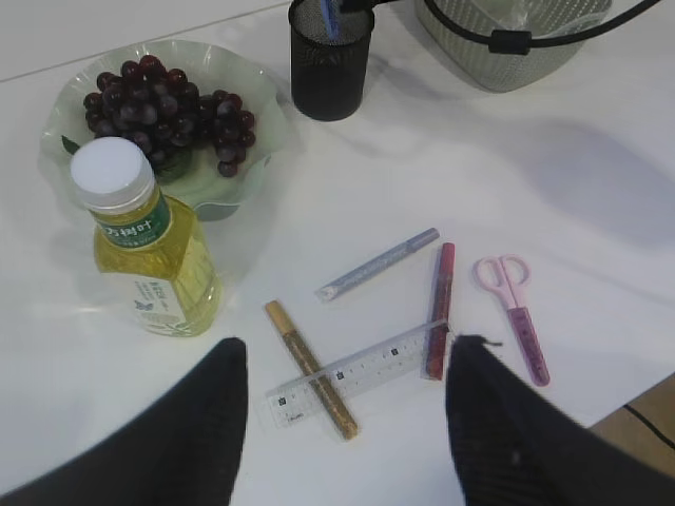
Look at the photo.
> Can you tell if your hand is to the left of the red glue pen @ column 439, row 310? (yes/no)
yes
> To line the gripper up with the gold glue pen @ column 312, row 369 along the image's horizontal axis, should it move left or right?
left
> Does pushing the gripper 60 cm ahead make its fingertips undershoot the red glue pen @ column 439, row 310? (yes/no)
no
> Moving the gripper 40 cm ahead, are its fingertips carried past the gold glue pen @ column 312, row 369? (yes/no)
yes
